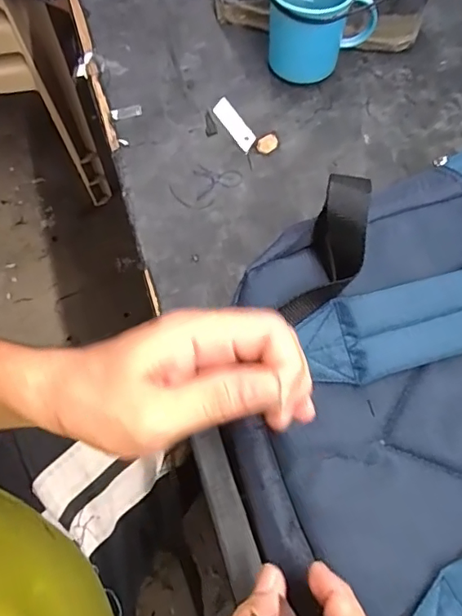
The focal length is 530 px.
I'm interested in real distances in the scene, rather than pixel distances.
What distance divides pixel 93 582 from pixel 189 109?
41.5 centimetres

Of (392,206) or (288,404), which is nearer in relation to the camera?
(288,404)

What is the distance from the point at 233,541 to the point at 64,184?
1.273 meters

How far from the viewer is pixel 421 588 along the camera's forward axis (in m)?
0.320

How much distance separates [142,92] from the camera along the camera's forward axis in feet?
1.670

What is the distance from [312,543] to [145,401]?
161 mm

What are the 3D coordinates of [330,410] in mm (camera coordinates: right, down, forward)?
(65, 68, 350)

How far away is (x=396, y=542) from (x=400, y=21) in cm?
46.7

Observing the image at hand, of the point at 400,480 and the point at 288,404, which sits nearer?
the point at 288,404

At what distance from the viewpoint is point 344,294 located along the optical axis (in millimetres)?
350

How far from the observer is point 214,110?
1.655 feet

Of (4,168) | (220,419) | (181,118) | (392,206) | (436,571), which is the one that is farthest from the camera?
(4,168)

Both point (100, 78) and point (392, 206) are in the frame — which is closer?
point (392, 206)

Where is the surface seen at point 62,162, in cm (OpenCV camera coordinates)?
(-45.7, -39.3, 141.5)

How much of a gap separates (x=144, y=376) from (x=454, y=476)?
0.714 ft

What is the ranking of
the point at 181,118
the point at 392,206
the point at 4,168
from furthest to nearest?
the point at 4,168 > the point at 181,118 > the point at 392,206

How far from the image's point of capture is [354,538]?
1.098ft

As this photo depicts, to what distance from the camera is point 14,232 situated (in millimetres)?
1384

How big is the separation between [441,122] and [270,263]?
0.273 m

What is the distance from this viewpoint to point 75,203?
1.469 metres

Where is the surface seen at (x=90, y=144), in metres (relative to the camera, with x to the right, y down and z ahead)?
(-0.338, -0.393, 1.251)

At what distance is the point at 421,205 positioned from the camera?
1.249 ft

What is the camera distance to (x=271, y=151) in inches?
19.26
